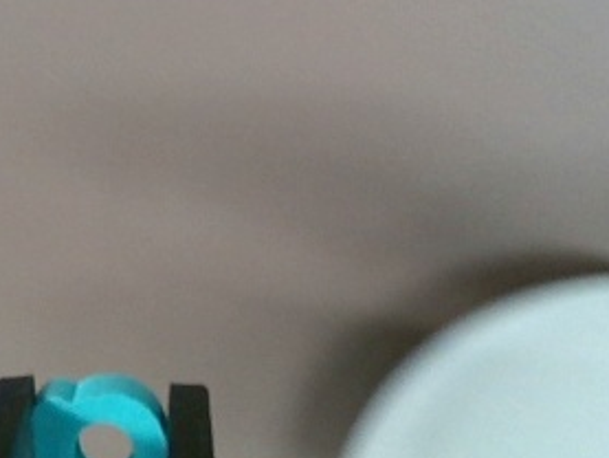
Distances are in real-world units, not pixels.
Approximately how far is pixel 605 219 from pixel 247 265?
13.1 centimetres

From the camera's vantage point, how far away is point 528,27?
0.992 ft

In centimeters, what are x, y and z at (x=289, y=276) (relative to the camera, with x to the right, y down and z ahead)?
(-0.7, 1.7, 32.3)

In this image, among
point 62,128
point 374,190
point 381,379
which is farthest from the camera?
point 381,379

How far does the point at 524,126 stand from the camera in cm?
31.5

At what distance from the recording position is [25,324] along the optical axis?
318mm

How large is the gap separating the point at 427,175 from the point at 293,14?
0.076m

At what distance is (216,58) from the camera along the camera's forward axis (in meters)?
0.292

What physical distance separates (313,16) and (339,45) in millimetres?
14

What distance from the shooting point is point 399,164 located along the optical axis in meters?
0.314

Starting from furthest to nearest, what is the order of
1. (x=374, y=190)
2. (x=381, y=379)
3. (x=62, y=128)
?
(x=381, y=379)
(x=374, y=190)
(x=62, y=128)

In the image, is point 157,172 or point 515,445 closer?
point 157,172

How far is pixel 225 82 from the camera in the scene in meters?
0.295

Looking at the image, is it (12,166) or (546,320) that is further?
(546,320)

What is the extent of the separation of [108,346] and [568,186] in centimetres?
17.9

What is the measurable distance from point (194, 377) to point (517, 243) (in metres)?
0.130

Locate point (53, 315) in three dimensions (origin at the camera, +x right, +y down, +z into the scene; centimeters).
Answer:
(-9.5, 3.3, 31.8)

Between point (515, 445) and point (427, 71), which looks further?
point (515, 445)

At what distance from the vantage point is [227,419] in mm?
341

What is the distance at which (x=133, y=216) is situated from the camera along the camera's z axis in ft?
1.011

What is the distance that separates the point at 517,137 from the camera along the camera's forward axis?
0.316m

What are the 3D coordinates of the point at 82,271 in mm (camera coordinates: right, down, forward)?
(-83, 16, 313)

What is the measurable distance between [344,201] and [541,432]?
120 mm
